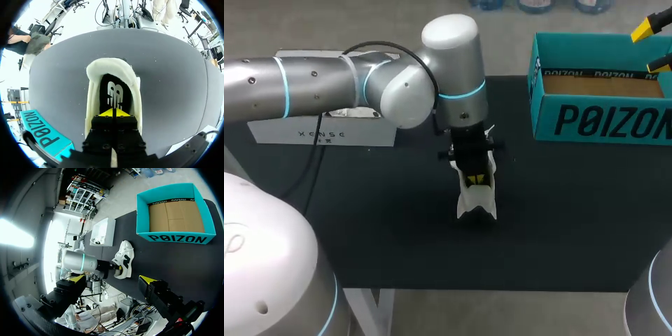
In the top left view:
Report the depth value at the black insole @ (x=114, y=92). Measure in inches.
5.0

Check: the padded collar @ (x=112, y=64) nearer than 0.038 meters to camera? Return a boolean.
false

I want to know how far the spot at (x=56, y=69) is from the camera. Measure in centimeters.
22.3

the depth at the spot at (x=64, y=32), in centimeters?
126.4

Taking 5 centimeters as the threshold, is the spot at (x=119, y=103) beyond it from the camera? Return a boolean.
true

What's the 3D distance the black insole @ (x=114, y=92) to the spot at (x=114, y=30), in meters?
0.194

